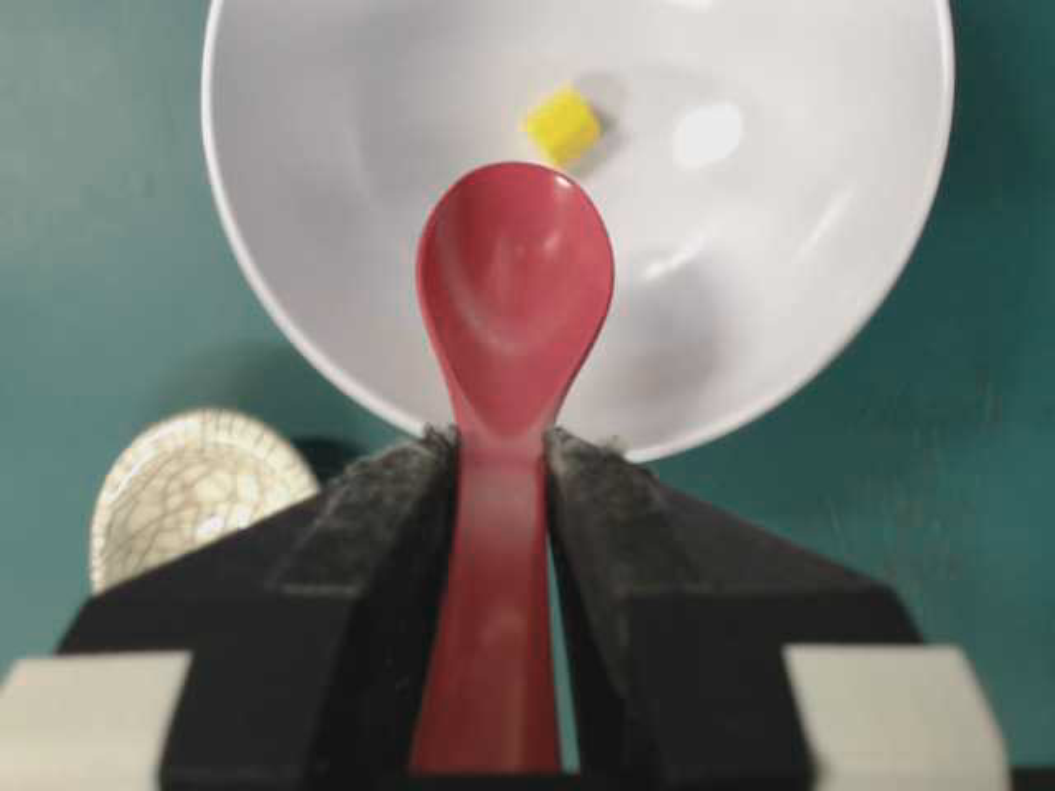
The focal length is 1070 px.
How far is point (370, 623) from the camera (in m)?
0.090
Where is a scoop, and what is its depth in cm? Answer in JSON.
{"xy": [515, 289], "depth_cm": 18.4}
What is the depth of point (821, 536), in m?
0.280
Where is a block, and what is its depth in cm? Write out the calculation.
Location: (561, 124)
Endpoints: (540, 152), (589, 104)
Apparent span = √((589 − 540)² + (152 − 104)²) = 69 px
True span ≈ 1.6 cm
Distance = focal length × true span / apparent span = 1070 × 1.6 / 69 = 24.8 cm
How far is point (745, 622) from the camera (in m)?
0.080
